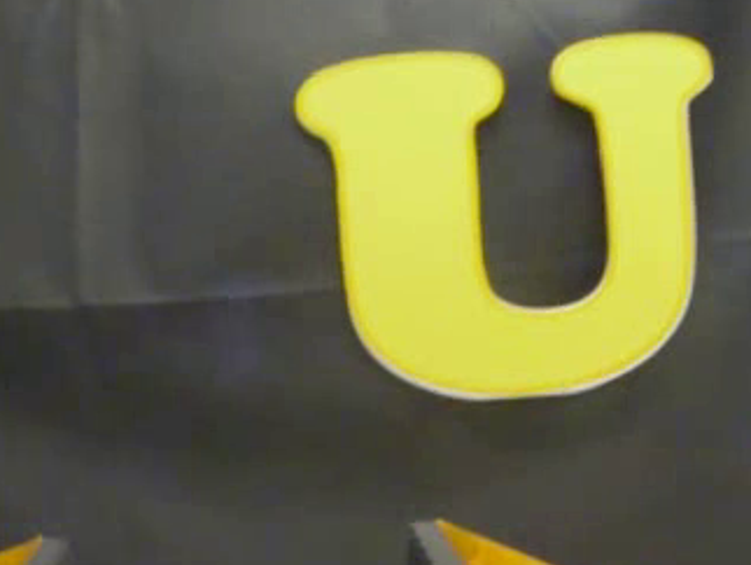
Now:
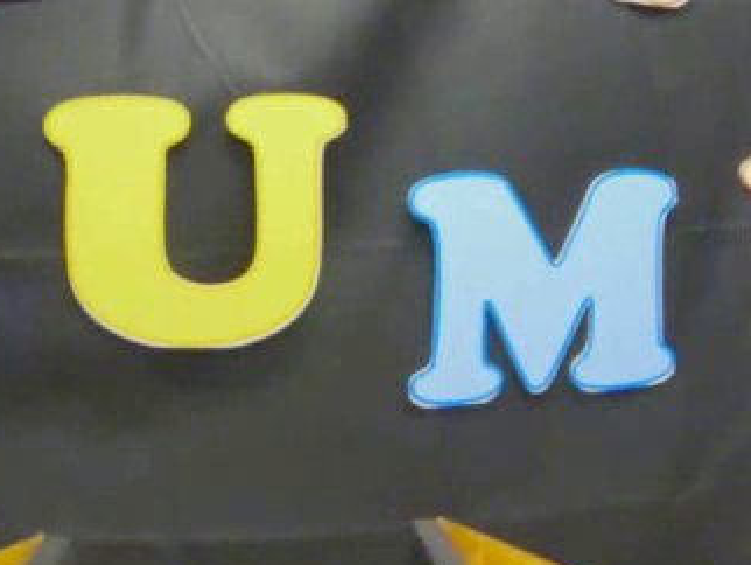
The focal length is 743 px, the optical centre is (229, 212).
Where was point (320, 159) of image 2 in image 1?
[685, 122]
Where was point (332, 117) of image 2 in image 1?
[694, 63]
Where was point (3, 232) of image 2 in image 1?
[250, 258]
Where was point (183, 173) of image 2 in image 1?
[498, 157]
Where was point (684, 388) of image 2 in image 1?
out of view
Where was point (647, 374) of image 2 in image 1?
out of view
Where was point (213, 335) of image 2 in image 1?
[556, 376]
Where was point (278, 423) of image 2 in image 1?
[640, 490]
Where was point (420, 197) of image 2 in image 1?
out of view
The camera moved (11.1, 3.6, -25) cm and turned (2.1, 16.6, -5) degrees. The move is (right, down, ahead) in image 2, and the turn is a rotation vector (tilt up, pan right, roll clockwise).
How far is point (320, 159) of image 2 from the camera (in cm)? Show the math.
In image 1: (685, 122)
Lens distortion: too large to triangulate
Depth ≈ 89.6 cm
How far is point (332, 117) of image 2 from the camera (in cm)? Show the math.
In image 1: (694, 63)
Lens distortion: too large to triangulate
Depth ≈ 90.1 cm
